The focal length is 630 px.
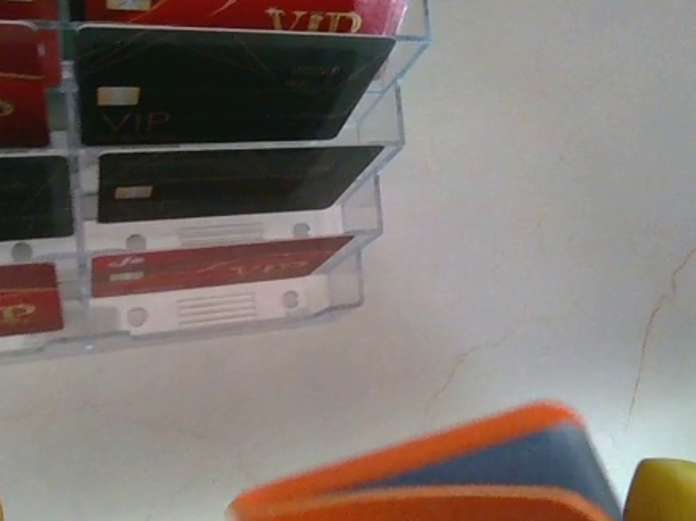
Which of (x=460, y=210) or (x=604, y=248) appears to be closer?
(x=460, y=210)

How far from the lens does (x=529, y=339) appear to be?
0.990 ft

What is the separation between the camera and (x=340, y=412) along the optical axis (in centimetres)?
26.0

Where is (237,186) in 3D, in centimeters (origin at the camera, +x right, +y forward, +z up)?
(-3.6, 20.2, 2.4)

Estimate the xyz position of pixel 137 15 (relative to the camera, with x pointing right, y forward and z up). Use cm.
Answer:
(-5.5, 15.8, 6.4)

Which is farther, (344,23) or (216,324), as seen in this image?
(216,324)

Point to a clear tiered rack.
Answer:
(371, 223)

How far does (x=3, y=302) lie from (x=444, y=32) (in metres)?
0.23

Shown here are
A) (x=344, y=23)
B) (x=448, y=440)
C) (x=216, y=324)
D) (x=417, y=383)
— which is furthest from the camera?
(x=417, y=383)

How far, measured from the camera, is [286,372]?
0.830 feet

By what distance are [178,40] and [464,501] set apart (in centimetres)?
12.5

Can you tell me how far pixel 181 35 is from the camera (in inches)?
6.04

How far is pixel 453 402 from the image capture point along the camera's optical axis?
0.28m

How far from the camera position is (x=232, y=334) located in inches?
9.66

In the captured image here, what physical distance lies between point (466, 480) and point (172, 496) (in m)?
0.16

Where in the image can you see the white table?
(585,200)

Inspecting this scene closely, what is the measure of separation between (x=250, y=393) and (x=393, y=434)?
66 millimetres

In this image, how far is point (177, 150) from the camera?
0.17m

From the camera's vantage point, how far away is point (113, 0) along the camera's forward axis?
6.01 inches
